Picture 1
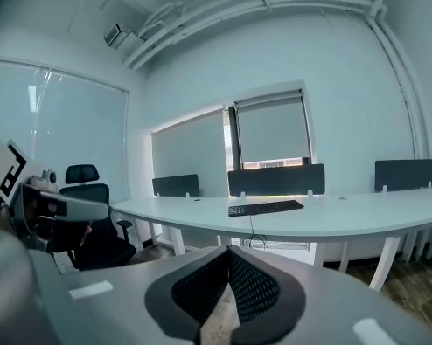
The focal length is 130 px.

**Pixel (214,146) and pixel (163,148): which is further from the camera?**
pixel (163,148)

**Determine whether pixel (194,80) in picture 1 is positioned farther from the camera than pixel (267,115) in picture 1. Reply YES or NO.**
YES

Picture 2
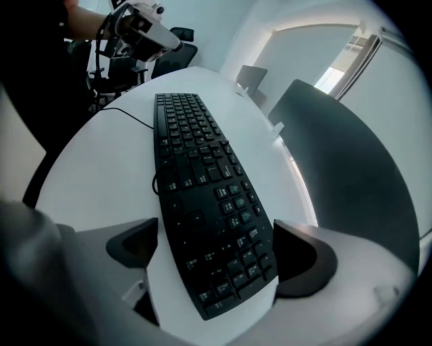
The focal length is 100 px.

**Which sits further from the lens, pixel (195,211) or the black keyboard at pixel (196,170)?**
the black keyboard at pixel (196,170)

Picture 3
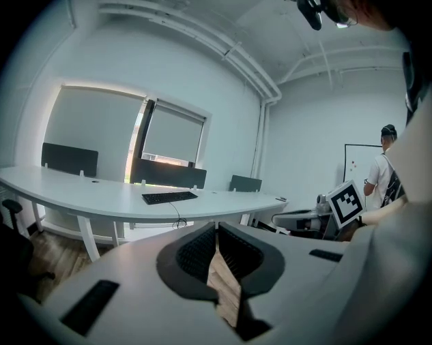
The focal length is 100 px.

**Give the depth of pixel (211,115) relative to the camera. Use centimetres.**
128 cm

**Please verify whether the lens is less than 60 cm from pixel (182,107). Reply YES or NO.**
NO

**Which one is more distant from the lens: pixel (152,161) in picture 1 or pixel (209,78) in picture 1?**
pixel (152,161) in picture 1

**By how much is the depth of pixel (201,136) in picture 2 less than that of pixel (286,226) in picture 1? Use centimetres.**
30 cm

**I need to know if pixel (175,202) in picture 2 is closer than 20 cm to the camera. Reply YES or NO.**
YES

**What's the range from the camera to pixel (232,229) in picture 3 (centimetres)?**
9 cm

